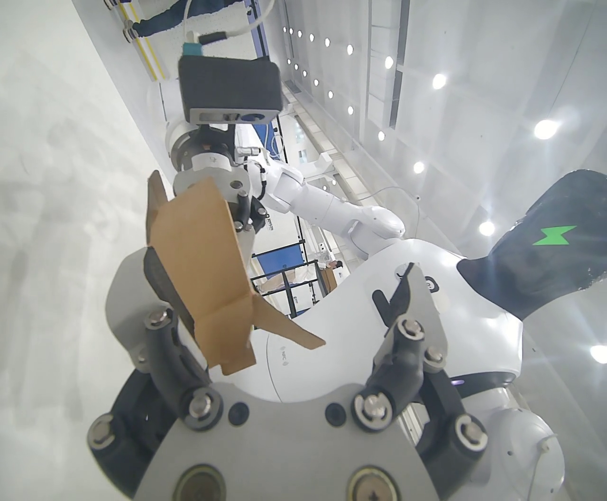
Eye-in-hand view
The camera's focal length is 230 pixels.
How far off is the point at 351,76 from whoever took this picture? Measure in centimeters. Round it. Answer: Roughly 472 centimeters.
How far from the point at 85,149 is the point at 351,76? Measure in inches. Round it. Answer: Around 235 inches, point to point.
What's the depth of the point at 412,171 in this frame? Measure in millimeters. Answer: That's 4294 millimeters.
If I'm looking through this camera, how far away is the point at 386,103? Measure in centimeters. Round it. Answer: That's 413 centimeters.
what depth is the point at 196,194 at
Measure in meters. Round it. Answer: I'd say 0.19 meters.
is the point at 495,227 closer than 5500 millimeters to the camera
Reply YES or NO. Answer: YES
